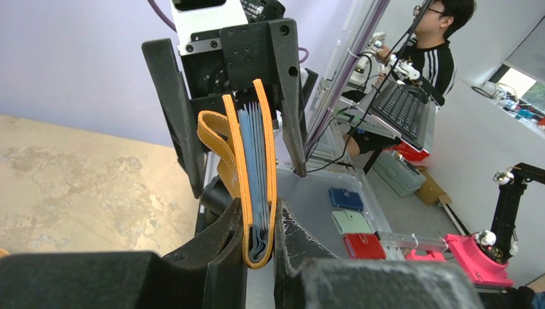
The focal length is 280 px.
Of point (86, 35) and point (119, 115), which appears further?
point (119, 115)

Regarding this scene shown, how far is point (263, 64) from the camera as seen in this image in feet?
0.723

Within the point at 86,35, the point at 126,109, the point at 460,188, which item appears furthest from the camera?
the point at 460,188

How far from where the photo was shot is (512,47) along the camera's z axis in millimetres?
2441

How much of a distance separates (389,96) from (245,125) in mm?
668

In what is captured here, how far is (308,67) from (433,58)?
91.3 cm

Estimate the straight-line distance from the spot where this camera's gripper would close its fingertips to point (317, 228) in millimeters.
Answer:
656

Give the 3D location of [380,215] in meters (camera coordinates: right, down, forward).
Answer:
(0.337, 0.190, 0.891)

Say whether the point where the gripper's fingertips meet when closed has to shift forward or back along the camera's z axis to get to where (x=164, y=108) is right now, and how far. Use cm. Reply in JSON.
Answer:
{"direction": "forward", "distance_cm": 5.0}

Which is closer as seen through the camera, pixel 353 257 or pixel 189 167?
pixel 189 167

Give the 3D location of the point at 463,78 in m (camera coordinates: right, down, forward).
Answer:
(1.765, -0.740, 2.587)

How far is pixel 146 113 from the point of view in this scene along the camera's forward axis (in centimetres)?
79.1

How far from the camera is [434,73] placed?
136.9 cm

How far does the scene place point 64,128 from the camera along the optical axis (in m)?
0.749

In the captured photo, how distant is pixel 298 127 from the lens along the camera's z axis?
197 millimetres

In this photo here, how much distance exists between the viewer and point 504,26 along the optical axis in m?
2.308

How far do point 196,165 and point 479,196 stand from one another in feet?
9.137

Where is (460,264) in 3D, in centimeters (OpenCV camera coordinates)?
(54.7, 31.9, 81.2)

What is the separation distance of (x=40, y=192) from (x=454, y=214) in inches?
112.68

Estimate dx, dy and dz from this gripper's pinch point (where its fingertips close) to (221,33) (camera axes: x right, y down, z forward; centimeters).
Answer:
(-3.4, -11.9, 6.1)

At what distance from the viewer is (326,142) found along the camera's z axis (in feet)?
3.731

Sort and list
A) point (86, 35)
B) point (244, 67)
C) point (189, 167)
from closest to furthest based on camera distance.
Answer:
point (189, 167) < point (244, 67) < point (86, 35)

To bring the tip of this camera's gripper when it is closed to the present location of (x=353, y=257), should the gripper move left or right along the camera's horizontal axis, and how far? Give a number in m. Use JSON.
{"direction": "right", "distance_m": 0.209}

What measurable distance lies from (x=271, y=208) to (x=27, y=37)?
2.747 ft

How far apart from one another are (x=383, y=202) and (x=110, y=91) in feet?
7.322

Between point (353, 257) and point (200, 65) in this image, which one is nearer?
point (200, 65)

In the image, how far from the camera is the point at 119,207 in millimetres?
627
